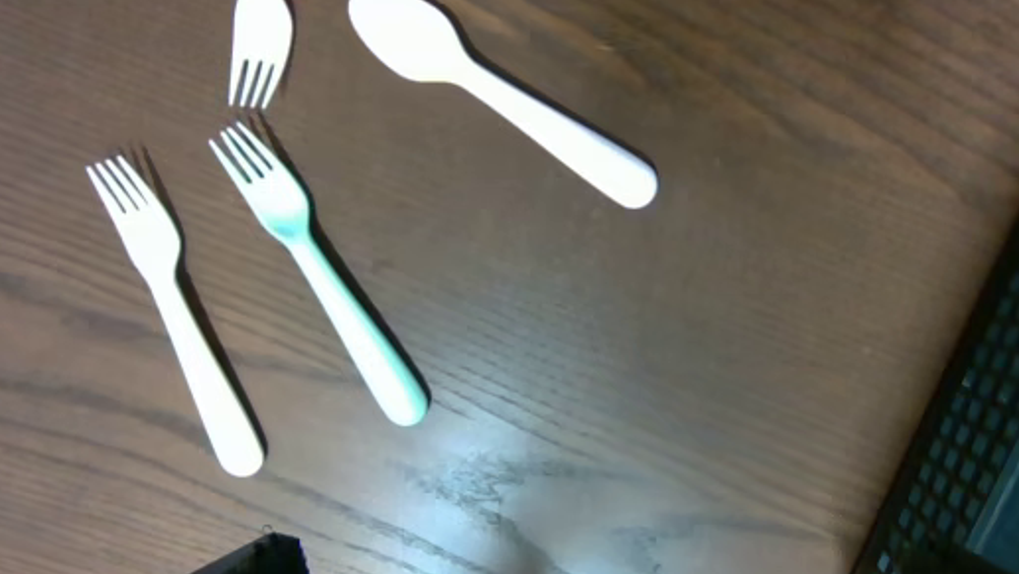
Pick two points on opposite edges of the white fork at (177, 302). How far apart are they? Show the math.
Physical size ≈ 16.6 cm
Opposite edges: (112, 159), (255, 471)
Size in the image = sqrt((255 - 112)^2 + (471 - 159)^2) = 343 px
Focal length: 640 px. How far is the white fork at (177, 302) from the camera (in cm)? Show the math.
Distance from the camera = focal length * physical size / size in the image = 640 * 16.6 / 343 = 31.0 cm
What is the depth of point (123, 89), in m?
0.299
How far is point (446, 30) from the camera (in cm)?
29.2
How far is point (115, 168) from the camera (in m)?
0.304
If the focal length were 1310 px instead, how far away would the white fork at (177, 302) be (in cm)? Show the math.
Distance from the camera = focal length * physical size / size in the image = 1310 * 16.6 / 343 = 63.4 cm
